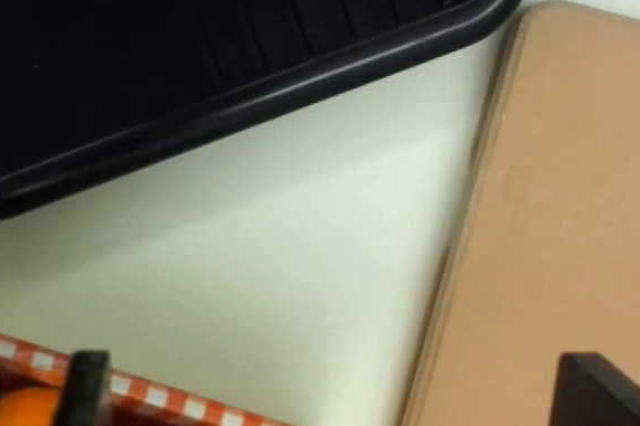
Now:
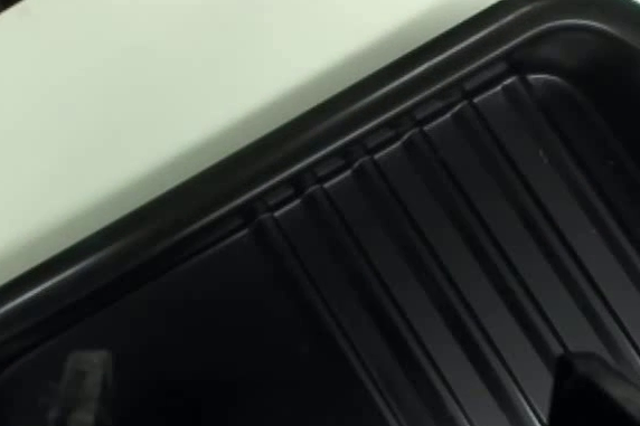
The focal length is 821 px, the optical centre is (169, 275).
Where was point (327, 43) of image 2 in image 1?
out of view
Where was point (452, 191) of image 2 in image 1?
out of view
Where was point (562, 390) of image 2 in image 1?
on the gripper
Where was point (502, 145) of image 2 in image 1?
out of view
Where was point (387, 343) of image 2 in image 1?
out of view
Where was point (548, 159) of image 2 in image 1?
out of view
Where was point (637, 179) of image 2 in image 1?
out of view
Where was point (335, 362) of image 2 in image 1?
out of view
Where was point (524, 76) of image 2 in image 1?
out of view
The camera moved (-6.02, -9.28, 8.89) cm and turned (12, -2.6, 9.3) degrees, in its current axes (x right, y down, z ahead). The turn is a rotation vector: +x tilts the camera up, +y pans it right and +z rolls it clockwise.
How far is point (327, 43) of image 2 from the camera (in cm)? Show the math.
Match in image 1: out of view, so can't triangulate
Estimated depth ≈ 25.8 cm
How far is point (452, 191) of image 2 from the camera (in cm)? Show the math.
Match in image 1: out of view, so can't triangulate
Estimated depth ≈ 24.4 cm
